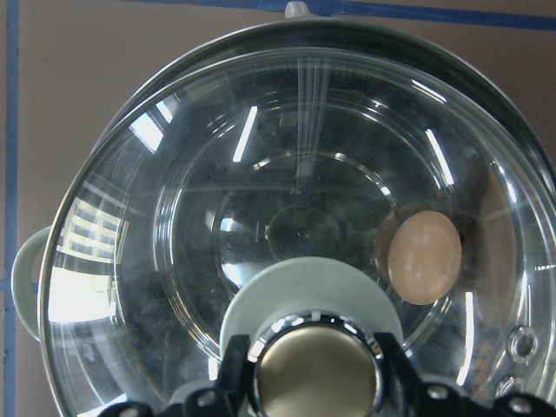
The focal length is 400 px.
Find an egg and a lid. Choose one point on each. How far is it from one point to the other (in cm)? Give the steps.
Egg: at (426, 247), depth ≈ 24.2 cm
Lid: at (311, 138), depth ≈ 24.9 cm
Offset across the image ≈ 9.6 cm
Depth offset = 24.9 − 24.2 = 0.7 cm
Straight-line distance = √(offset across the image² + depth offset²) = √(9.6² + 0.7²) = 9.6 cm
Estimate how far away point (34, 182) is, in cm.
32.2
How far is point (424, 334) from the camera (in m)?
0.262
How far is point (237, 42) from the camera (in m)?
0.175
